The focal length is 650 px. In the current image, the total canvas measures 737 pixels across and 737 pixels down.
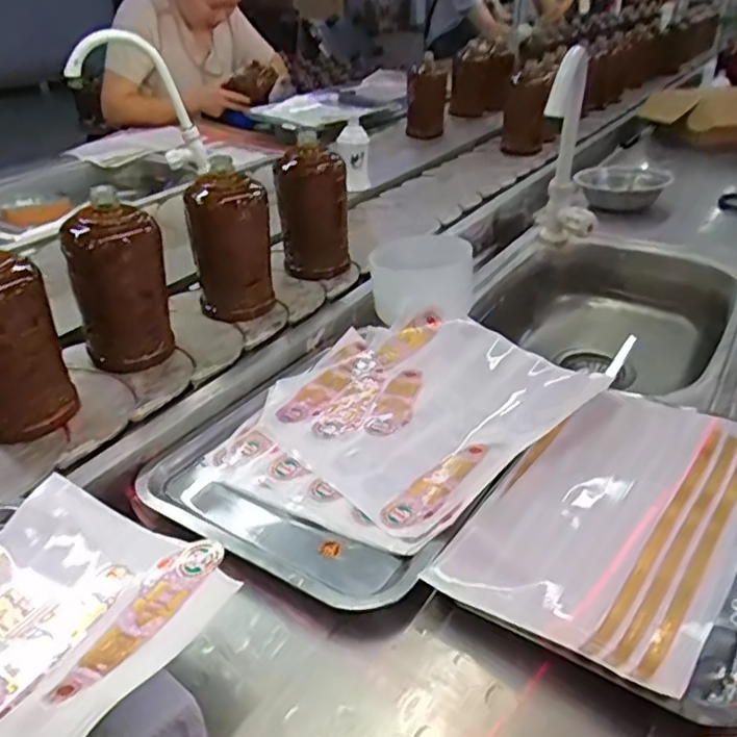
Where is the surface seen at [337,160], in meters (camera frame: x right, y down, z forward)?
(-0.041, -0.277, 0.869)

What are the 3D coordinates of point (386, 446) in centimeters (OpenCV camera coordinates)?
(1.7, 7.2, 60.8)

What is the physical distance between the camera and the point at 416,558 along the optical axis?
467 mm

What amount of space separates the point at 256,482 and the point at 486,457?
201 millimetres

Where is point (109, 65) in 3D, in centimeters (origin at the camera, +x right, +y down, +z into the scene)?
(-67.4, -79.0, 169.8)

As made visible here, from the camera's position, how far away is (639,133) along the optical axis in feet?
7.200

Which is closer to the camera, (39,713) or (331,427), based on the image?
(39,713)

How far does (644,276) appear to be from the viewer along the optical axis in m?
1.081

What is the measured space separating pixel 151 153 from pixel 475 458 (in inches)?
52.15

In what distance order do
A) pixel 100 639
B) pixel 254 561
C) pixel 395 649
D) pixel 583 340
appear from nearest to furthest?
1. pixel 100 639
2. pixel 395 649
3. pixel 254 561
4. pixel 583 340

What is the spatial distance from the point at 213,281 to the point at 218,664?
47.5 centimetres

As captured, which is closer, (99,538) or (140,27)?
(99,538)

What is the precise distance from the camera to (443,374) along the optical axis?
2.296 ft

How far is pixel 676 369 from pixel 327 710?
0.803 metres

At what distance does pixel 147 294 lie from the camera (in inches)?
26.44

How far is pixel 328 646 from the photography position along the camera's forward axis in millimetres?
428

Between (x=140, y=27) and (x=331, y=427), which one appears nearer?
(x=331, y=427)

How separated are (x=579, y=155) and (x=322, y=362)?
5.773 feet

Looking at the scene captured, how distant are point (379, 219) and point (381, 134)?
548 mm

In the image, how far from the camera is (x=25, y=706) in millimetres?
343

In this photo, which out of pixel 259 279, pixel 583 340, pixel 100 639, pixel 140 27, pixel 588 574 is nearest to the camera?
pixel 100 639

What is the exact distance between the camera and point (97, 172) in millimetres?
1419

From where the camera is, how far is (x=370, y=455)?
0.590 m
